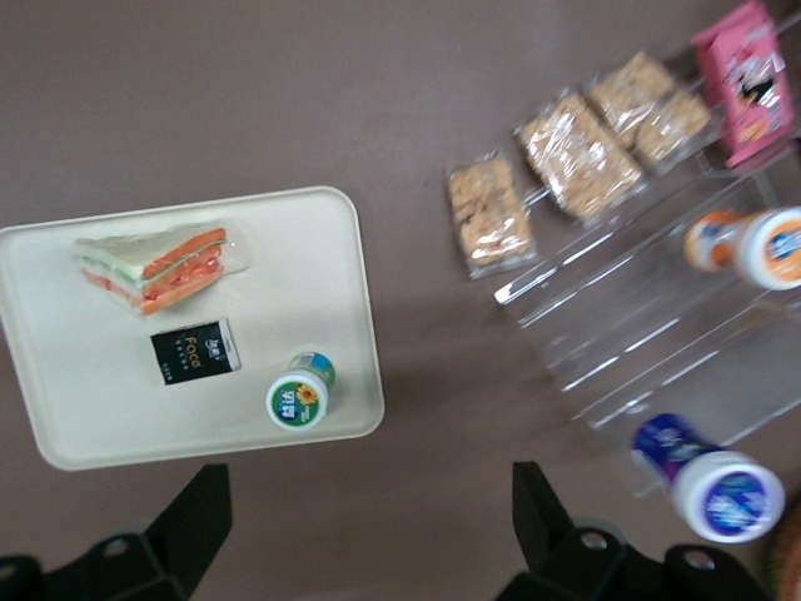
(1) how far the point @ (719,490) from gripper fingers
Measure in centimeters.
Solution: Around 25.0 centimeters.
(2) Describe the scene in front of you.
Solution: A brownish-grey table holds a cream tray on the left with a wrapped sandwich, a small black box and a small green-labelled bottle with a white lid. To the right is a clear plastic rack, with packaged snacks, a pink packet and bottles with orange and blue labels on or around it. Two black gripper fingers show at the bottom edge.
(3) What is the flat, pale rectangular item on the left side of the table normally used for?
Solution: It is a tray, normally used for holding and carrying food or other small items.
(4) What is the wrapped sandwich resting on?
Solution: The cream tray
